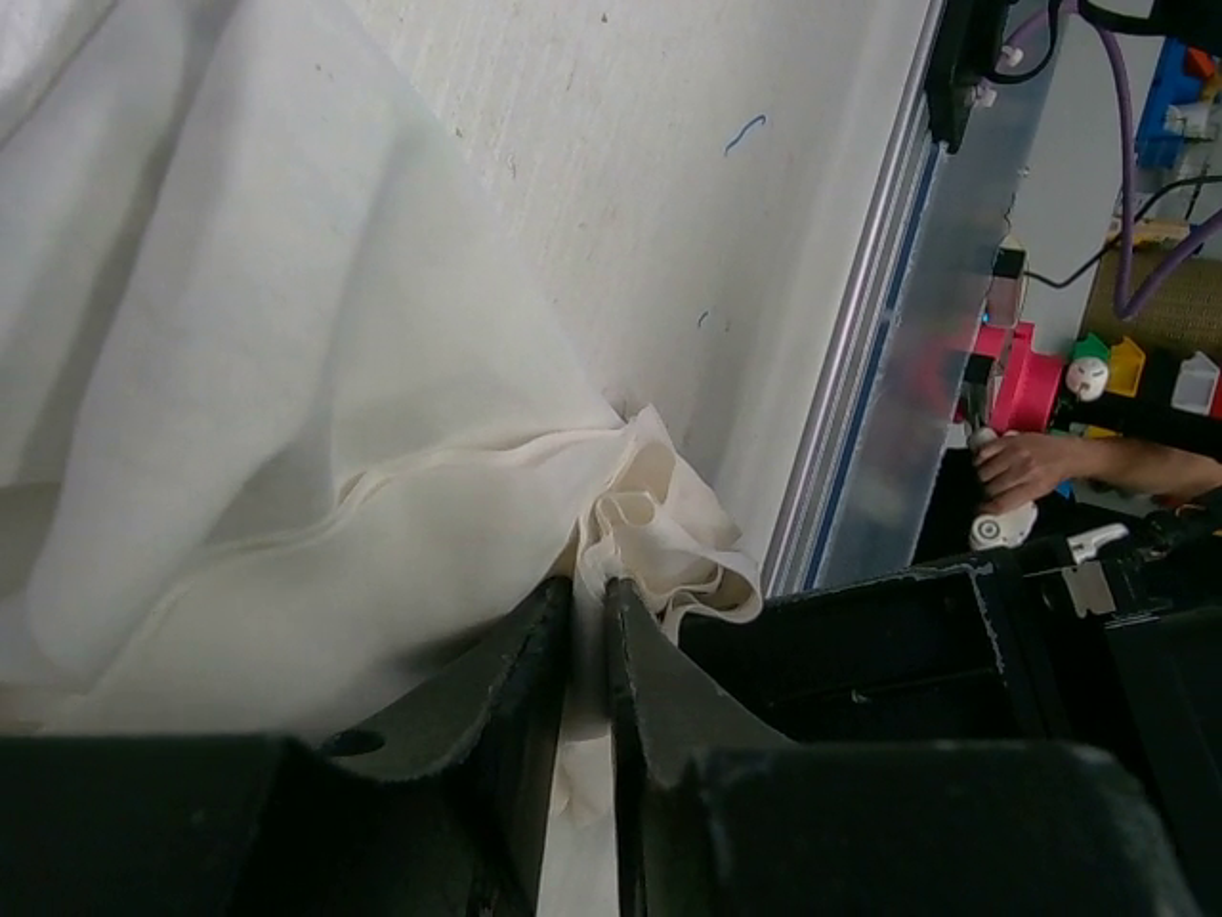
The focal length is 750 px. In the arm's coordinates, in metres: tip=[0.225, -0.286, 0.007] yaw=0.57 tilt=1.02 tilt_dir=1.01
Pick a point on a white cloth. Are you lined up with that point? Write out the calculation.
White cloth: at (308, 434)
Spot straight below the gripper: (570, 582)
Offset right in the picture ≈ -0.053 m
Offset up in the picture ≈ 0.054 m
Picture right, in the arm's axes = (cos(yaw), sin(yaw)) = (cos(0.57), sin(0.57)) = (0.842, 0.540)
Picture up, in the arm's axes = (-sin(yaw), cos(yaw)) = (-0.540, 0.842)
Move = offset right × picture right + offset up × picture up = -0.053 × (0.842, 0.540) + 0.054 × (-0.540, 0.842) = (-0.074, 0.017) m
Target = tip + move = (0.225, -0.286) + (-0.074, 0.017) = (0.151, -0.269) m
Distance to move = √((-0.074)² + 0.017²) = 0.076 m
Lined up (within 0.02 m)? 0.076 ≥ 0.02, so no
